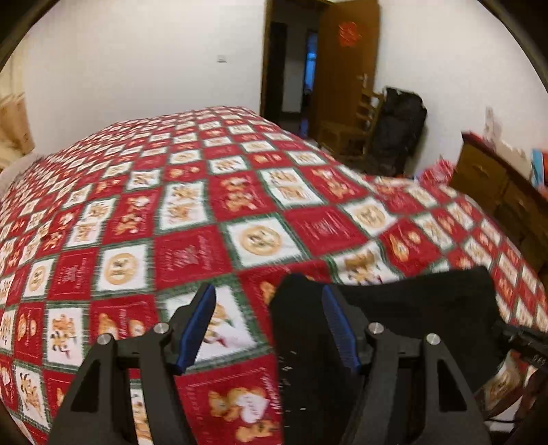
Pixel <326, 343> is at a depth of 15.9 cm.
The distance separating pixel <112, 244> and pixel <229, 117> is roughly 72.3 cm.
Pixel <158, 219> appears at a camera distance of 30.3 cm.
